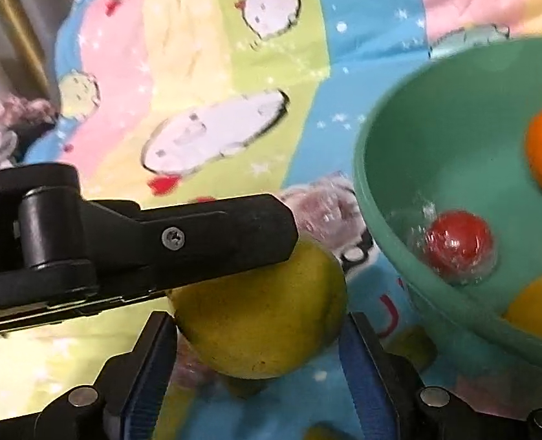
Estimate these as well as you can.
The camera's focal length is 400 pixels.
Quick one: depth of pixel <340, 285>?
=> Around 0.120 metres
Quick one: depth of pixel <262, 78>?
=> Around 0.467 metres
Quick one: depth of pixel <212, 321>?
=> Around 0.110 metres
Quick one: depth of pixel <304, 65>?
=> Around 0.450 metres
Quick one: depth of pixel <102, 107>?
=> Around 0.546 metres
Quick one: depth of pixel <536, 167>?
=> Around 0.177 metres
